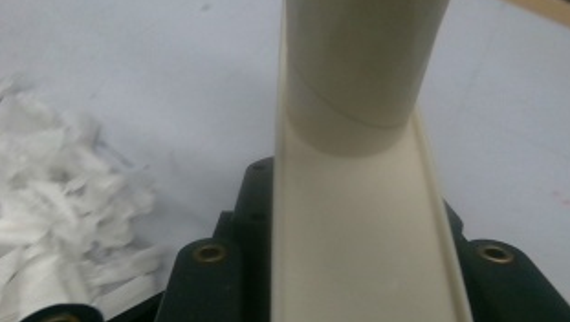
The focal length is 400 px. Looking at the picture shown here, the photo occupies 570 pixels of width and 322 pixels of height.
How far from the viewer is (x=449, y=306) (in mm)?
64

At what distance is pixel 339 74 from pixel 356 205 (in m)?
0.026

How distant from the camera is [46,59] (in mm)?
211

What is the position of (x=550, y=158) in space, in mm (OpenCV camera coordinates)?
(148, -2, 217)

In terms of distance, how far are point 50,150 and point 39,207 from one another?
2.9cm

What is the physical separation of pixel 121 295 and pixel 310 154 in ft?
0.319

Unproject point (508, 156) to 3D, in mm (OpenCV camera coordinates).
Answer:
(122, -2, 213)

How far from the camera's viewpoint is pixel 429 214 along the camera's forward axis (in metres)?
0.077

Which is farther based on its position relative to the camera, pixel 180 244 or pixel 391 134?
pixel 180 244

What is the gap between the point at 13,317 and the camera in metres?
0.131

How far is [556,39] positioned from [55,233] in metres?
0.345

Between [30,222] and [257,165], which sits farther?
[30,222]

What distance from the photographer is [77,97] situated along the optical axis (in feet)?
0.648

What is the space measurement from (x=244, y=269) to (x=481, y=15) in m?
0.305

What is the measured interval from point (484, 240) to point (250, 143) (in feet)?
0.435

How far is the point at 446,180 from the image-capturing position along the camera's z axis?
197 mm

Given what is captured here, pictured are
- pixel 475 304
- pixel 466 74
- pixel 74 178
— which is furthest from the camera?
pixel 466 74

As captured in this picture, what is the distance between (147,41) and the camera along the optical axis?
230mm

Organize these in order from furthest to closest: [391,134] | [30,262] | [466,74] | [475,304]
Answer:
[466,74]
[30,262]
[391,134]
[475,304]

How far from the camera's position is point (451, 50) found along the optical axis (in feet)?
0.875

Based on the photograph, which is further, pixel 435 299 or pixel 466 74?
pixel 466 74

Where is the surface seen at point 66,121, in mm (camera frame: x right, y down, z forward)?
(-100, -18, 187)

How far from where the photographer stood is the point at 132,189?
0.170 metres
